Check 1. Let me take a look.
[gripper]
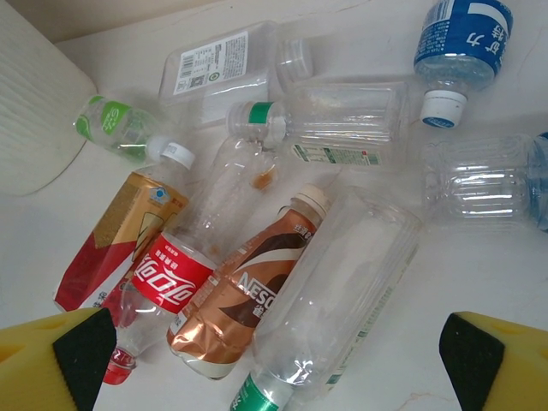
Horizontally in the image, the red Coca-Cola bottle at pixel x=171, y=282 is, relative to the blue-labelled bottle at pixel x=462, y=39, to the left.
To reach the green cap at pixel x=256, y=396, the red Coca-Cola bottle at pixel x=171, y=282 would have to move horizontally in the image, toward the right.
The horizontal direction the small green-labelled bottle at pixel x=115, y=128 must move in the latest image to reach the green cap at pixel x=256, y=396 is right.
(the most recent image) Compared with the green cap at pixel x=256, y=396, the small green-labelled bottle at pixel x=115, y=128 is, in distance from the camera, farther.
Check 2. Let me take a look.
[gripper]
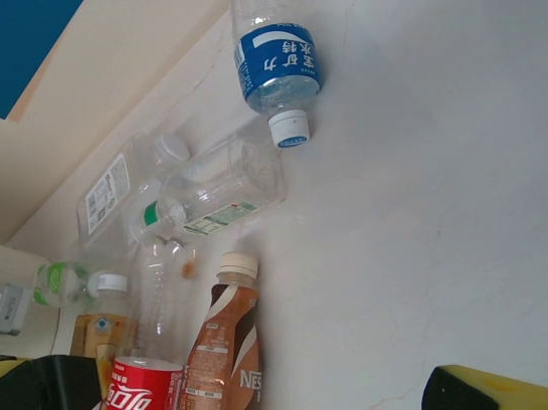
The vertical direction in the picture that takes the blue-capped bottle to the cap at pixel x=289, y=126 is down.
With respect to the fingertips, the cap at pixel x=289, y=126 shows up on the right side of the frame.
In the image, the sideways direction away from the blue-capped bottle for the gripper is left.
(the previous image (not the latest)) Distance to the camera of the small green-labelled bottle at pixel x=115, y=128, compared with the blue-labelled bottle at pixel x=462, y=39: farther.
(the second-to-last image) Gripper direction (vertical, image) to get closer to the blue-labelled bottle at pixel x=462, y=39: up.
